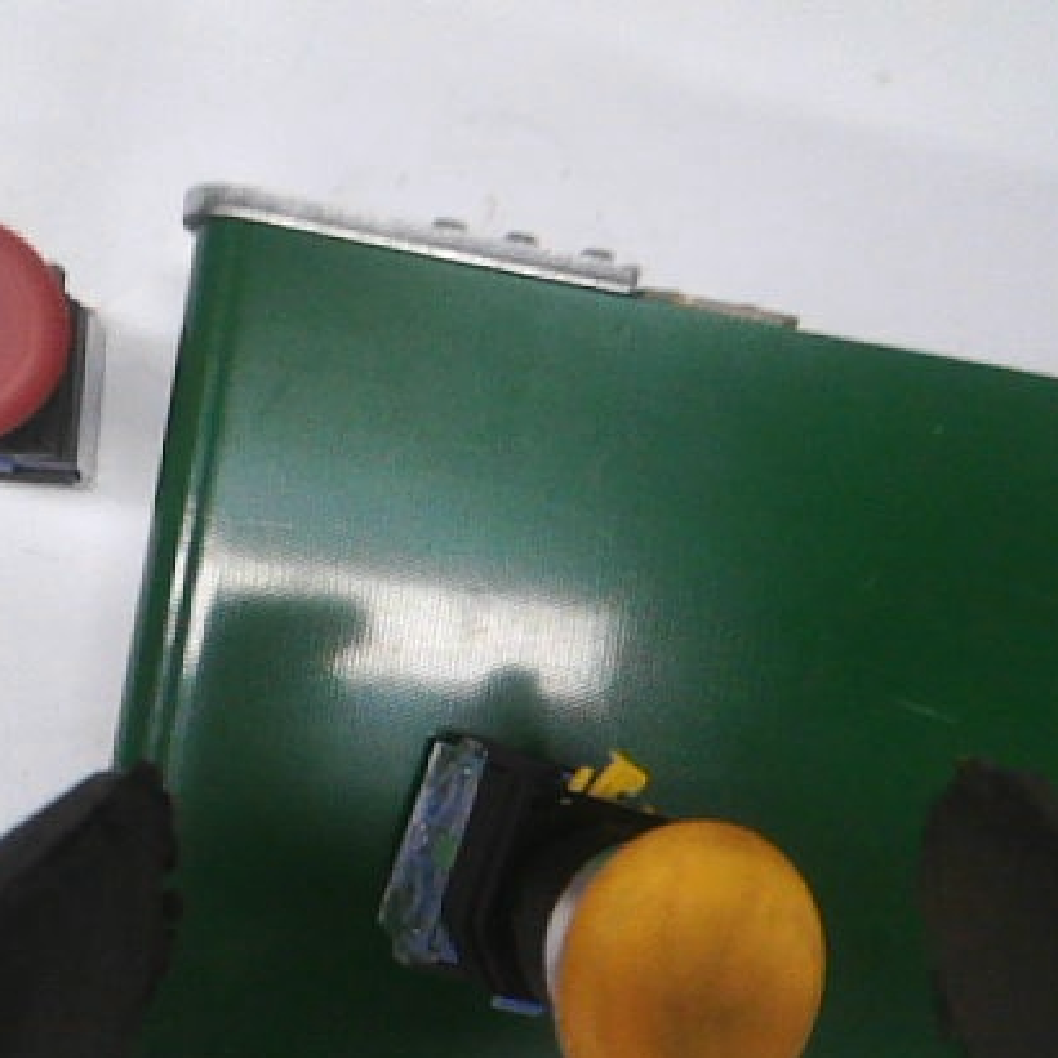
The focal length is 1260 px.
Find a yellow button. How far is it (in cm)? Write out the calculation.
Location: (690, 961)
Edge pixels: (553, 976), (824, 976)
Span in the image = 824 - 553 = 271 px
Real span ~ 3.3 cm
Depth = focal length * real span / span in the image = 1260 * 3.3 / 271 = 15.3 cm
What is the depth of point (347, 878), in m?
0.221
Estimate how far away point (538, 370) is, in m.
0.231
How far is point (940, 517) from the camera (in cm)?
24.7
